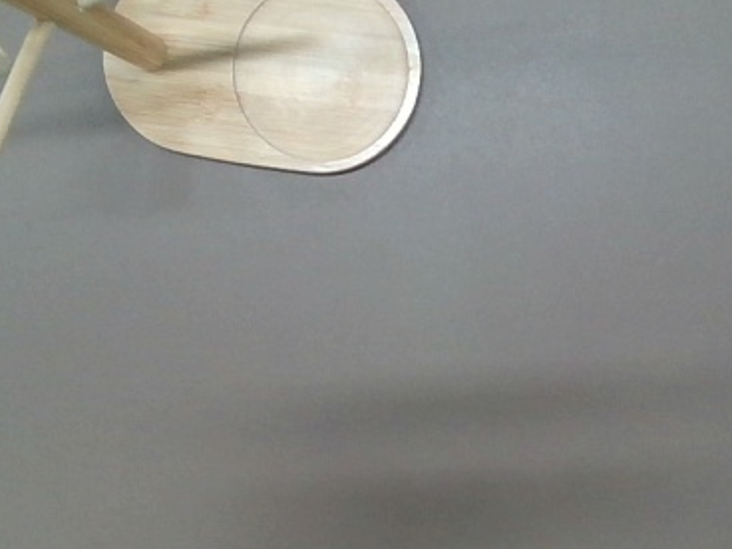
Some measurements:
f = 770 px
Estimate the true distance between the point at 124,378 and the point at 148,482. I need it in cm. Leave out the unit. 8.0
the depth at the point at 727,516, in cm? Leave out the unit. 52.0
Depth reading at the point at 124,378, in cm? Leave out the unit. 57.4
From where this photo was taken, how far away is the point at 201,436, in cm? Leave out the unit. 56.9
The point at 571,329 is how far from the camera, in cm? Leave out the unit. 52.7
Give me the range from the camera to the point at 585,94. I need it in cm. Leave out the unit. 51.6
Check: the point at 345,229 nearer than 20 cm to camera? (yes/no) No.
